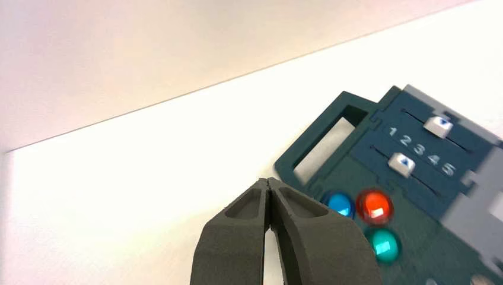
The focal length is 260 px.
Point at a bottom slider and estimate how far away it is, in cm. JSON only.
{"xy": [401, 163], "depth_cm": 26.3}
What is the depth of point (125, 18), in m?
0.295
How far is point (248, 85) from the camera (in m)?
0.433
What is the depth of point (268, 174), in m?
0.366
